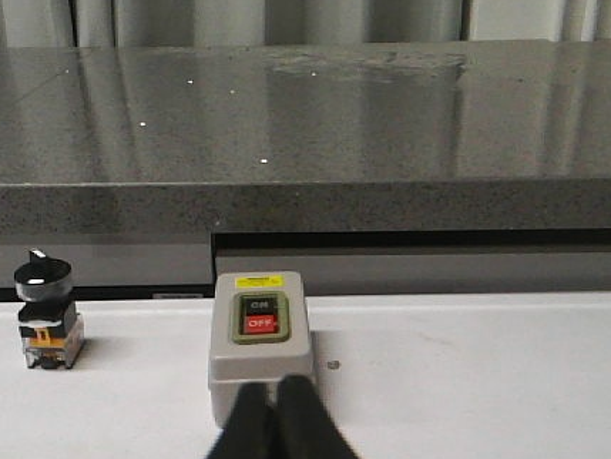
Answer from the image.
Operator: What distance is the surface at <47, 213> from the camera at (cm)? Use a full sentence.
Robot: The distance from the camera to the surface at <47, 213> is 49.3 cm.
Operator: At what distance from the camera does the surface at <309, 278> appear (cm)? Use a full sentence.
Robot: Looking through the camera, the surface at <309, 278> is about 54.3 cm away.
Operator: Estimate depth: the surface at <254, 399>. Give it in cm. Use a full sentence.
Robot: The surface at <254, 399> appears at a camera distance of 10.2 cm.
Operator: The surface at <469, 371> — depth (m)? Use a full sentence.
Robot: In camera coordinates, the surface at <469, 371> has a depth of 0.451 m.
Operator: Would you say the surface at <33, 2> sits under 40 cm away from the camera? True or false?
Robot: false
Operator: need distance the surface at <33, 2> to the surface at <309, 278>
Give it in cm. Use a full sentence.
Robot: Taking depth into account, the surface at <33, 2> and the surface at <309, 278> are 72.0 cm apart.
